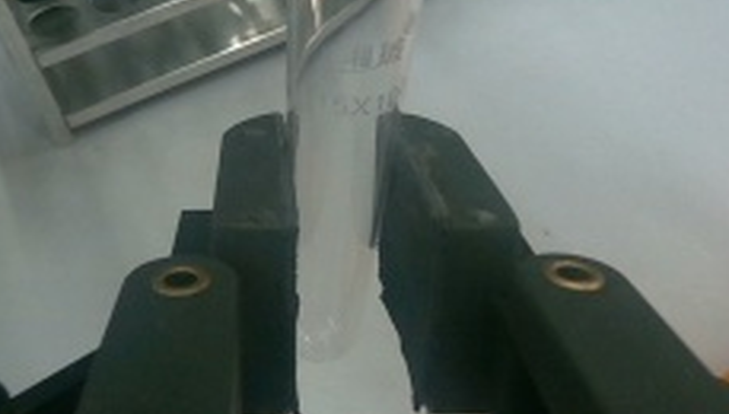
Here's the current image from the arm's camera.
From the look of it, the point at (577,81) is 27 cm from the camera.
The point at (577,81) lies at a distance from the point at (600,351) of about 22 cm.
The range from the camera to the point at (600,351) is 7 cm.
For the point at (526,17) versus the point at (58,358), closer to the camera is the point at (58,358).
